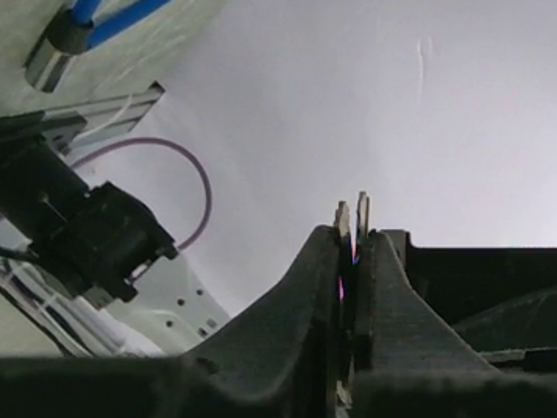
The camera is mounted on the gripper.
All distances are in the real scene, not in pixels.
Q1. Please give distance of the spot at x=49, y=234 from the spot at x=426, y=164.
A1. 0.440 meters.

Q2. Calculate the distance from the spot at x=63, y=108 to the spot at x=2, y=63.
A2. 0.163 meters.

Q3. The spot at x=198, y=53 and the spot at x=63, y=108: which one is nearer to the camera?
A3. The spot at x=63, y=108.

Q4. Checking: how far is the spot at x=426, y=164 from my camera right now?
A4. 0.805 meters.

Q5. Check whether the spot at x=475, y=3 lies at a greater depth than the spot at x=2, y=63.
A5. Yes.

